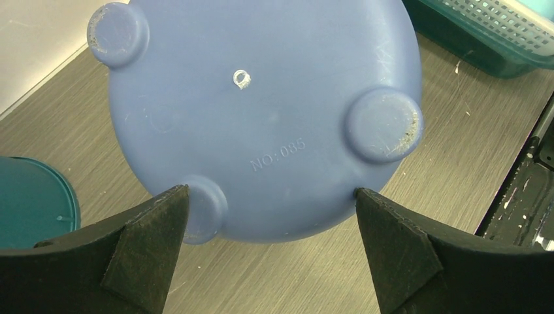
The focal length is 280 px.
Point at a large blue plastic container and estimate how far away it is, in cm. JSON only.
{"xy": [261, 111], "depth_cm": 14.4}
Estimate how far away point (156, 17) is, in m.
0.149
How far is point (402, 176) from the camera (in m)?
0.434
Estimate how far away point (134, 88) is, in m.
0.153
